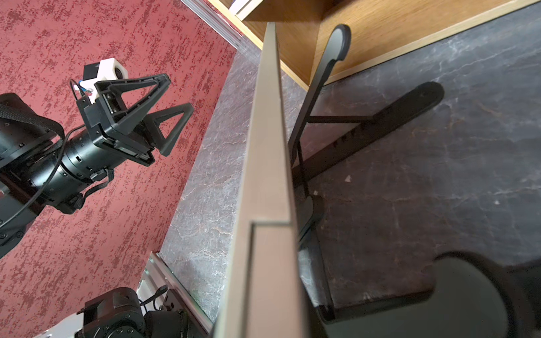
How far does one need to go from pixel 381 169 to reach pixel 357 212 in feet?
0.172

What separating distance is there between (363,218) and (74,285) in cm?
69.9

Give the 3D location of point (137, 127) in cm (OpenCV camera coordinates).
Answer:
(-18.5, -5.4, 30.4)

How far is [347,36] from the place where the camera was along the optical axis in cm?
17.3

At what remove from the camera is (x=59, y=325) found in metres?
0.309

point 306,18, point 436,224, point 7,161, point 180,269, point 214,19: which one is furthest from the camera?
point 214,19

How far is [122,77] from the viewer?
31.7 centimetres

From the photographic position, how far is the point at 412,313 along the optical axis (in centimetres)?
10.4

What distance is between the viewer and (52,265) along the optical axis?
1.740 feet

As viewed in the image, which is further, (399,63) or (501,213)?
(399,63)

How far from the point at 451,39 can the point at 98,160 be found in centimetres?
42.7

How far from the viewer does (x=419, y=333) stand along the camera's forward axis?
0.101 meters

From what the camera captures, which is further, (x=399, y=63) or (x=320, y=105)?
(x=320, y=105)

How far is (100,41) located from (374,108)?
2.290ft

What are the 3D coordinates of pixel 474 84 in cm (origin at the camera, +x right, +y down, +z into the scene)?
(19.4, -7.5, 21.3)

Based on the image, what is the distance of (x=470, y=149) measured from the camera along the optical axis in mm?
200

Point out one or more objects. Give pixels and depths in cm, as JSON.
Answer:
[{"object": "black folding stand", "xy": [363, 130], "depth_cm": 27.8}]

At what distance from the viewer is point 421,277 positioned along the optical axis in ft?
0.643
